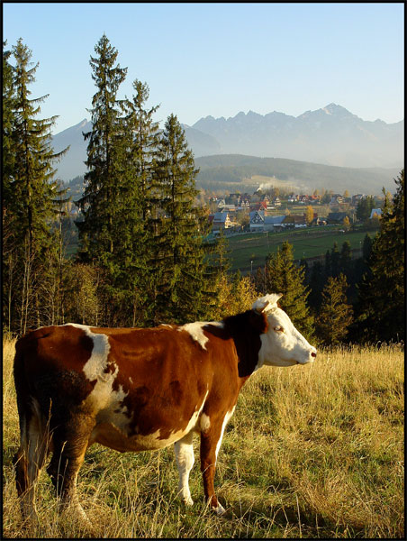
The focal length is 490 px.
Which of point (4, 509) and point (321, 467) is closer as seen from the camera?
point (4, 509)

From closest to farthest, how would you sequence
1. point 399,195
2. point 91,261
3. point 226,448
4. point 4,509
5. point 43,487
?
point 4,509, point 43,487, point 226,448, point 91,261, point 399,195

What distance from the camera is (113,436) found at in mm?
4711

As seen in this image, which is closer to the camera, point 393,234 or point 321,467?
point 321,467

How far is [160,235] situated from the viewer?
38219 mm

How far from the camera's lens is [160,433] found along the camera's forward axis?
4844 millimetres

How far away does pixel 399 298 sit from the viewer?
40156 mm

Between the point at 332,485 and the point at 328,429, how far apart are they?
174cm

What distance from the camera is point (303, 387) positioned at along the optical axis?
889cm

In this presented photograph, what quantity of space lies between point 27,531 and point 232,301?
48.9m

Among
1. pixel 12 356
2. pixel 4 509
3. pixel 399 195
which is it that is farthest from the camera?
pixel 399 195

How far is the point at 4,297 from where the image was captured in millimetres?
28750

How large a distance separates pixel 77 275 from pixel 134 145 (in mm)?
13124

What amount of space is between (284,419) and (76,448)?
12.5ft

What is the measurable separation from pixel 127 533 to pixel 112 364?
1.46 metres

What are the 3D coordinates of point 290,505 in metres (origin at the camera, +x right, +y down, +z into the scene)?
(0.94, 2.53, 5.23)

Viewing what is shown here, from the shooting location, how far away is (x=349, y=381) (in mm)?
9453

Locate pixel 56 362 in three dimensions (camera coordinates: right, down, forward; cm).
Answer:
(-136, 84, 448)

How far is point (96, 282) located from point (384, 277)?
23878mm

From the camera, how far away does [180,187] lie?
40.1 meters

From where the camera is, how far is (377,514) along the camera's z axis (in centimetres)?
492

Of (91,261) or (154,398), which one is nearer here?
(154,398)

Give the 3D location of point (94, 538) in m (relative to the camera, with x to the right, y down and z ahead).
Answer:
(-0.94, 2.29, 4.16)
